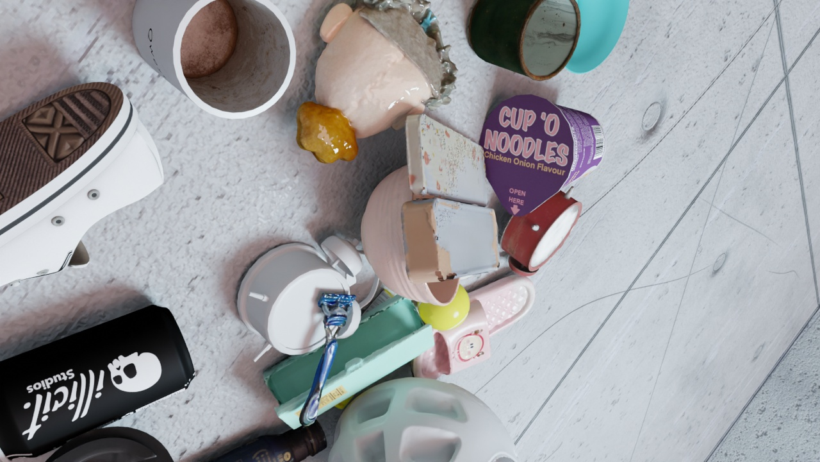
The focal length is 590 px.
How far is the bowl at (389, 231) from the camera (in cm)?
61.4
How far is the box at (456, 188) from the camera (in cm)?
59.2
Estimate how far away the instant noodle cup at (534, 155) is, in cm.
69.9
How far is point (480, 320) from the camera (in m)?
0.780
